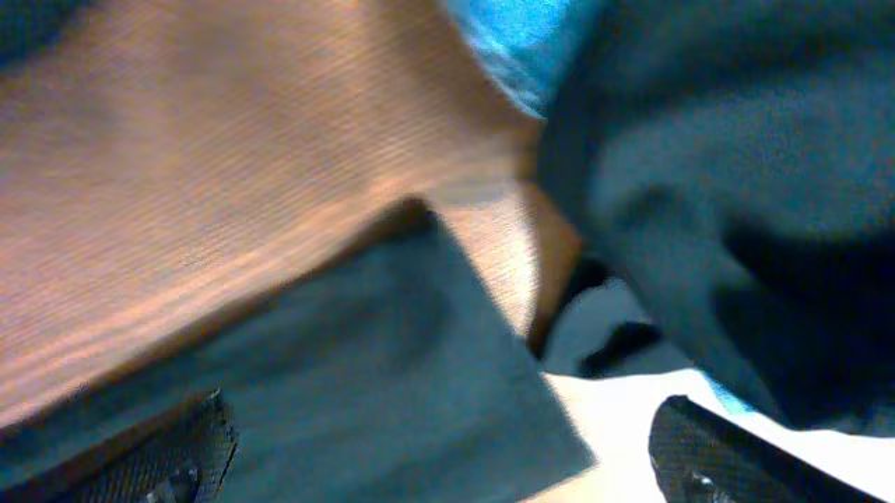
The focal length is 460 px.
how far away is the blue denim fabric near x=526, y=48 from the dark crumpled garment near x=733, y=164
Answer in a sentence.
It comes to 2 inches.
